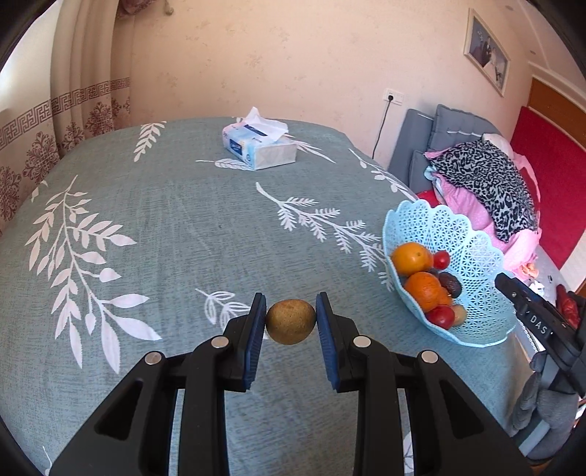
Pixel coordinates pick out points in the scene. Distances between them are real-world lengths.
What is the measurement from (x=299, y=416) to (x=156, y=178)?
14.23 inches

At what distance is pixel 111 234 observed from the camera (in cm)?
21.3

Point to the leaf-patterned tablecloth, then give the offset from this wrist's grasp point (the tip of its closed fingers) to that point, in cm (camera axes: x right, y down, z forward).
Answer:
(147, 220), offset (-18.0, -6.2, 11.1)

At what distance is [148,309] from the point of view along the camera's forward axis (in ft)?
0.55

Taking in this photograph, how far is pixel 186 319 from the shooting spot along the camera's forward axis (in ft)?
0.56

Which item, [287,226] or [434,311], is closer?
[434,311]

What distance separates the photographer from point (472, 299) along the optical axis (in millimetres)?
225

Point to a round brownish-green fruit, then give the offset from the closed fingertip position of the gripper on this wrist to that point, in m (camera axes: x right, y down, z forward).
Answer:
(290,322), offset (0.000, 0.006, -0.022)

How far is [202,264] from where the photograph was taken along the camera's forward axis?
0.21 metres

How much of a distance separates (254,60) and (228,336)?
120.1 cm

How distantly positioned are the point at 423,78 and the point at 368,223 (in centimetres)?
161.0

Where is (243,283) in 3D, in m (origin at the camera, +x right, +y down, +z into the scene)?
(-0.045, 0.039, 0.210)

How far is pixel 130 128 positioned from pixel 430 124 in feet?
5.69

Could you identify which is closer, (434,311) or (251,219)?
(434,311)

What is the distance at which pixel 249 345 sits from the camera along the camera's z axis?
0.250 feet

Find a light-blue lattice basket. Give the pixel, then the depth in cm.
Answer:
(473, 256), 25.5 cm

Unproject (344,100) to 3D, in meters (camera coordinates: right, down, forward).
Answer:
(0.316, -0.833, 1.120)

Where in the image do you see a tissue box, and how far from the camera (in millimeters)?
(258, 145), 338 millimeters

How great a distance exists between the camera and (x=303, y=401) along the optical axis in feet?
0.45

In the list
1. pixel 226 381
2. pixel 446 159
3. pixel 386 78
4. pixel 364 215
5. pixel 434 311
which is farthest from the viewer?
pixel 446 159

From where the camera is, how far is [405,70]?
40.44 inches
